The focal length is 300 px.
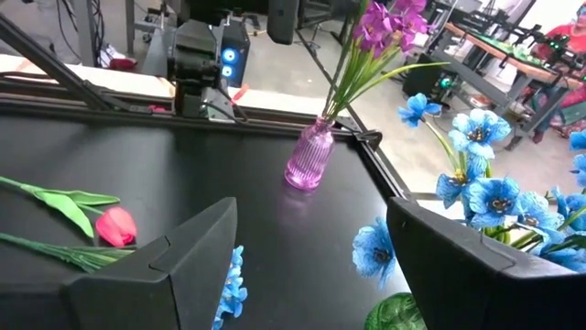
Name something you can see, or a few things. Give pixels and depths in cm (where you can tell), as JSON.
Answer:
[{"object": "blue spray", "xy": [229, 284]}, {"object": "red tulip", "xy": [115, 225], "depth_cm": 33.8}]

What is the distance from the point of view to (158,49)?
2.27 m

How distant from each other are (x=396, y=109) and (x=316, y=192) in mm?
2924

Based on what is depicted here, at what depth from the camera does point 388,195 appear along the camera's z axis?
0.56 meters

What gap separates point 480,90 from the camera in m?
2.93

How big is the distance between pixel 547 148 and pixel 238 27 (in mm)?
3784

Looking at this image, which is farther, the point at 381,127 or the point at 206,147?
the point at 381,127

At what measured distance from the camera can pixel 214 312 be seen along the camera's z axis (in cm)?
8.4

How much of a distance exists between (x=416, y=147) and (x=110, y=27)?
105.39 inches

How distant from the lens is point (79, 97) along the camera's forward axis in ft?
1.56

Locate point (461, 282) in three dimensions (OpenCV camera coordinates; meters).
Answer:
(0.040, 0.028, 0.069)

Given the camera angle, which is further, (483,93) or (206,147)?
(483,93)

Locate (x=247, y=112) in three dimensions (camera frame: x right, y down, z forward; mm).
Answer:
(-91, -103, 624)

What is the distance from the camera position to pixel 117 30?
2311 millimetres

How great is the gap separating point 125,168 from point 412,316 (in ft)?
1.37

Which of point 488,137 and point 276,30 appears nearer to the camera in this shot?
point 488,137

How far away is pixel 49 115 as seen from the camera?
473 millimetres

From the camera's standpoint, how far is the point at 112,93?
0.53 m
